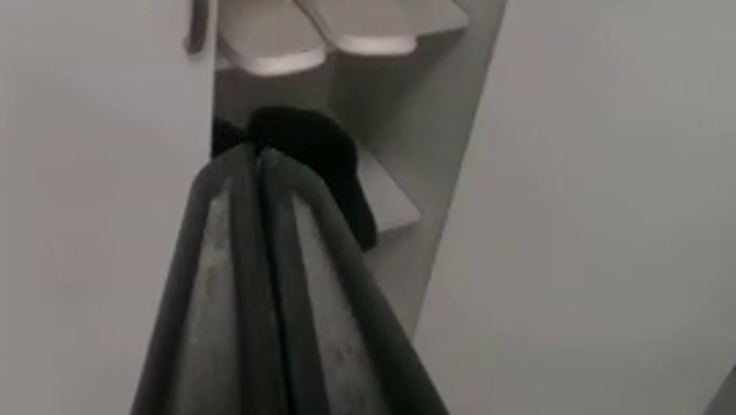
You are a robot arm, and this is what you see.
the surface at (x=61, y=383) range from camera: 65.8 centimetres.
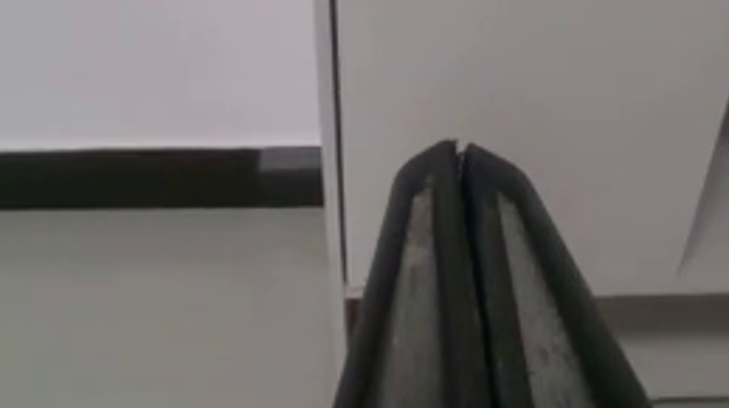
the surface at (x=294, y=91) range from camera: 86.9 centimetres.
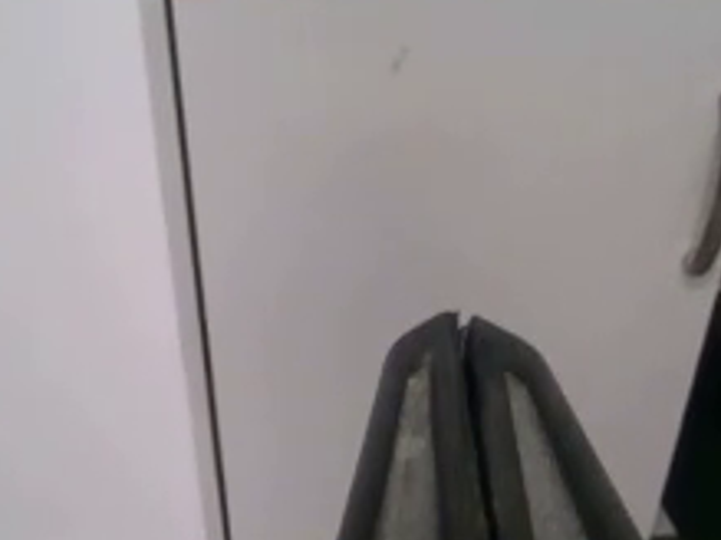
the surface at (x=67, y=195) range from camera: 74.3 centimetres.
